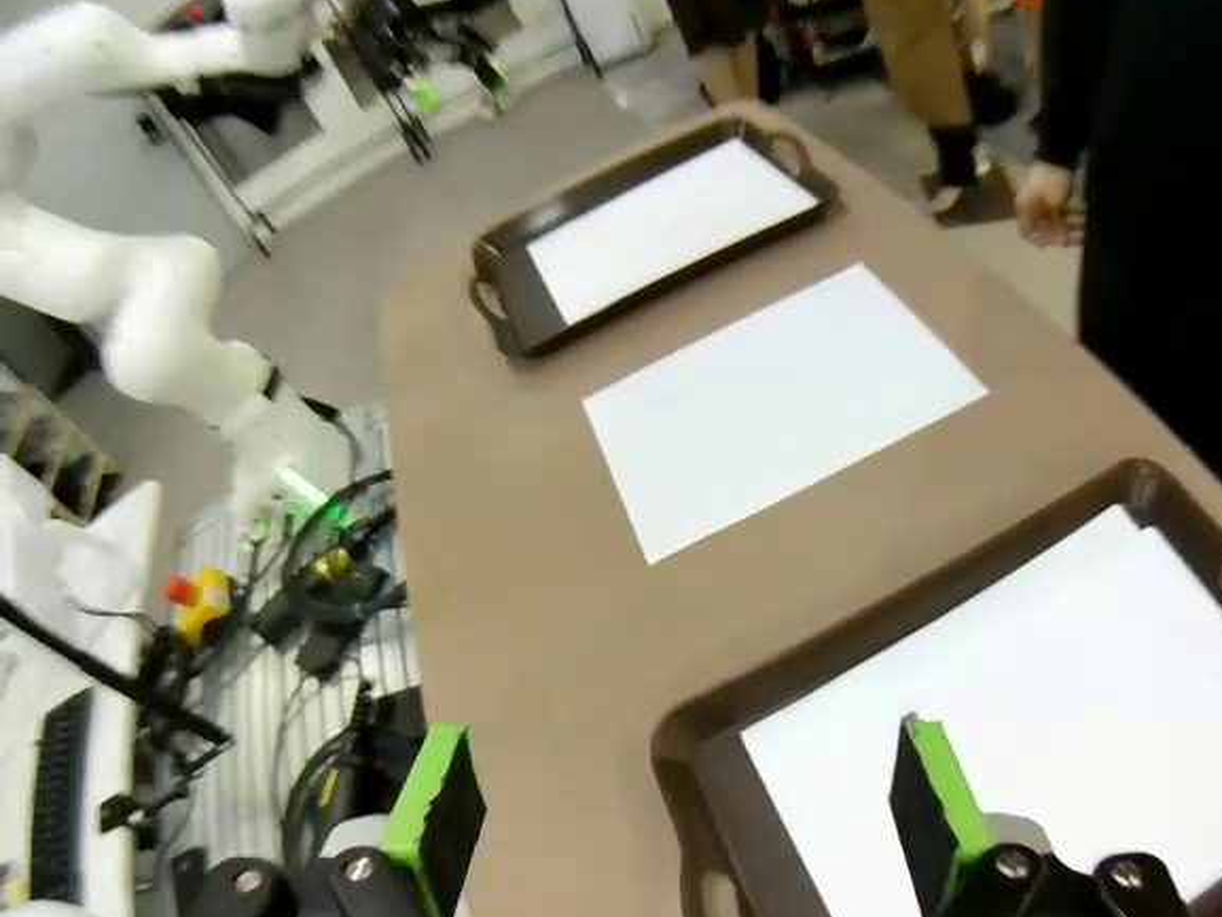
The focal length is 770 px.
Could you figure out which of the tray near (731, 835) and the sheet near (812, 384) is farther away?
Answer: It's the sheet.
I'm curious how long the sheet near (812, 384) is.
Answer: It measures roughly 295 mm.
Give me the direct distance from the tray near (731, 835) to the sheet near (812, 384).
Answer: Estimated: 361 mm.
